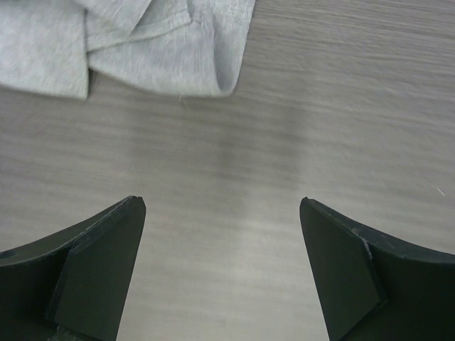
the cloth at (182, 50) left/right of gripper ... Left
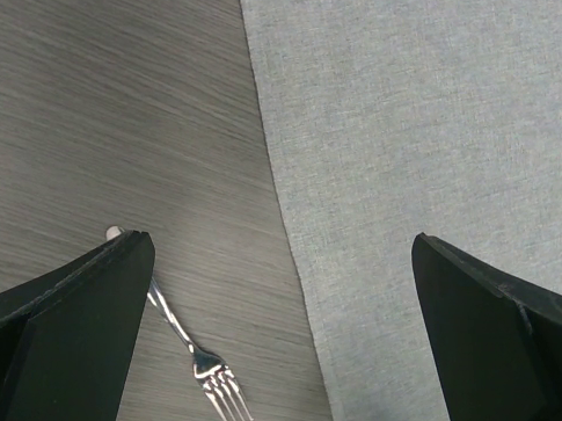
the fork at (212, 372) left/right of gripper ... Left
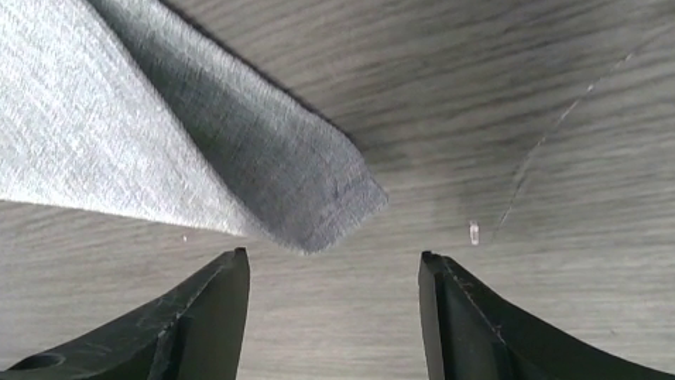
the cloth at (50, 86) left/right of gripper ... Left
